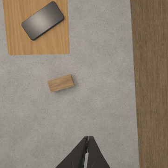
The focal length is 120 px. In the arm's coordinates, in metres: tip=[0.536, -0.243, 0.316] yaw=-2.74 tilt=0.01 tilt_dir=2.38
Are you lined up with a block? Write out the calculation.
Block: at (61, 83)
Spot straight below the gripper: (93, 100)
Error right in the picture ≈ -0.115 m
Error up in the picture ≈ 0.066 m
Picture right, in the arm's axes = (cos(yaw), sin(yaw)) = (cos(-2.74), sin(-2.74)) = (-0.920, -0.391)
Picture up, in the arm's axes = (-sin(yaw), cos(yaw)) = (0.391, -0.920)
Move = error right × picture right + error up × picture up = -0.115 × (-0.920, -0.391) + 0.066 × (0.391, -0.920) = (0.132, -0.016) m
New position = tip + move = (0.536, -0.243) + (0.132, -0.016) = (0.668, -0.259) m
Length of the move = √(0.132² + (-0.016)²) = 0.133 m
Lined up (within 0.02 m)? 0.133 ≥ 0.02, so no
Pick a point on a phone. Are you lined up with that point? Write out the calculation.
Phone: at (43, 21)
Spot straight below the gripper: (93, 100)
Error right in the picture ≈ -0.173 m
Error up in the picture ≈ 0.280 m
Picture right, in the arm's axes = (cos(yaw), sin(yaw)) = (cos(-2.74), sin(-2.74)) = (-0.920, -0.391)
Picture up, in the arm's axes = (-sin(yaw), cos(yaw)) = (0.391, -0.920)
Move = error right × picture right + error up × picture up = -0.173 × (-0.920, -0.391) + 0.280 × (0.391, -0.920) = (0.269, -0.190) m
New position = tip + move = (0.536, -0.243) + (0.269, -0.190) = (0.805, -0.433) m
Length of the move = √(0.269² + (-0.190)²) = 0.329 m
Lined up (within 0.02 m)? 0.329 ≥ 0.02, so no
